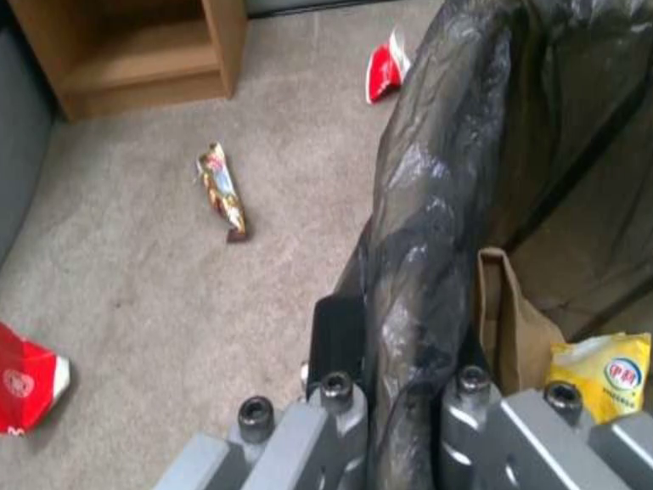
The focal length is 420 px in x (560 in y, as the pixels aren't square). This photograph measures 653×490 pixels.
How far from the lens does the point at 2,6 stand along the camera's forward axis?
2.877 ft

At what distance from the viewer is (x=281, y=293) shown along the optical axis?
662mm

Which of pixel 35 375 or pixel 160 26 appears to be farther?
pixel 160 26

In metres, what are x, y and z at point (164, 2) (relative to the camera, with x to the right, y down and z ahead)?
(-0.436, -0.489, 1.171)

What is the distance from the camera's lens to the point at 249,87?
3.307ft

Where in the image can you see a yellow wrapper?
[605, 374]

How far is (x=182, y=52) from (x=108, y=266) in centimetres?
44.8

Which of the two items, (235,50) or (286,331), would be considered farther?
(235,50)

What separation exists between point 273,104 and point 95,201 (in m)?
0.396

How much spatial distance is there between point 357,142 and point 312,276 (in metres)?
0.268

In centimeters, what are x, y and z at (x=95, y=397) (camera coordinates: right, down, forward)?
(-33.1, 16.5, 60.5)

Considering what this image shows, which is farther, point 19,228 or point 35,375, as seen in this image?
point 19,228

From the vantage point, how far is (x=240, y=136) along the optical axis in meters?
0.905

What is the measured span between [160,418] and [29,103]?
64.9cm

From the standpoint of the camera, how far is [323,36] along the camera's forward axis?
109.9cm

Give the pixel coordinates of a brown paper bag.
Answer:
[513,329]

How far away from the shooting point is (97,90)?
994 millimetres

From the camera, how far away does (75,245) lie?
2.572ft

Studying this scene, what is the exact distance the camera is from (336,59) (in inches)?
40.38
